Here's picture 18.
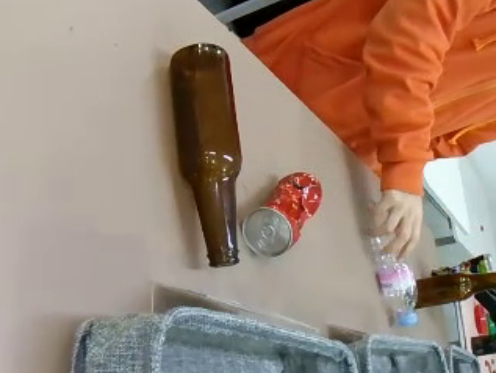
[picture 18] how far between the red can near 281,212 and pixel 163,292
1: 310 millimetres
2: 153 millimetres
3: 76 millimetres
2

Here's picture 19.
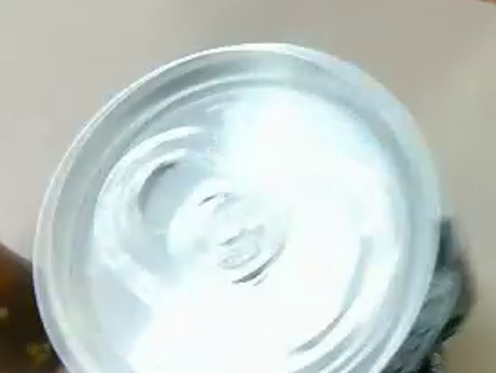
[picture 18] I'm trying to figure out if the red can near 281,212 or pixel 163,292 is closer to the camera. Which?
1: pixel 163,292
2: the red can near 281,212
1

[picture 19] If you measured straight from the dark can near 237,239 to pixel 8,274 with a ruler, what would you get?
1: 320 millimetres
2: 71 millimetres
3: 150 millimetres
3

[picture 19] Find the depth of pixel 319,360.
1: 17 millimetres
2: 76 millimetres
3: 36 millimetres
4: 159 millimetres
2

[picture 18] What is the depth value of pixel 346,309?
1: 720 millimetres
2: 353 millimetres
1

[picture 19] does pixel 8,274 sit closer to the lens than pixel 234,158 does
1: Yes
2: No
2

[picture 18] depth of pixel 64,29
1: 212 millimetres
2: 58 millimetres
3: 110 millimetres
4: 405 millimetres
4

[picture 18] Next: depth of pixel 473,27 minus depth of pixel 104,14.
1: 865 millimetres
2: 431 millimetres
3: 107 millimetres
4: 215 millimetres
2

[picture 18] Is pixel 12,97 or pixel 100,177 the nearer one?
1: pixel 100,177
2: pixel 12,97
2

